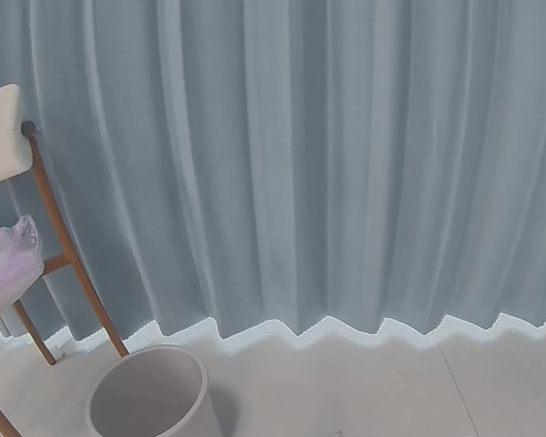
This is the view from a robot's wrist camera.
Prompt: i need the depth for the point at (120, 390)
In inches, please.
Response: 19.9 in or so.

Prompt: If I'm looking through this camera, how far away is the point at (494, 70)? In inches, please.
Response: Somewhere near 22.8 in.

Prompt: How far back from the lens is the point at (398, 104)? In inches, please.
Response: Its depth is about 24.3 in.

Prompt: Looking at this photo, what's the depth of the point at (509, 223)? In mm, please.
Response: I'd say 653 mm.

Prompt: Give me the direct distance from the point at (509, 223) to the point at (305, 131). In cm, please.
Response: Around 57.2 cm, point to point.

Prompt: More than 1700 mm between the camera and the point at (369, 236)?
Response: nope

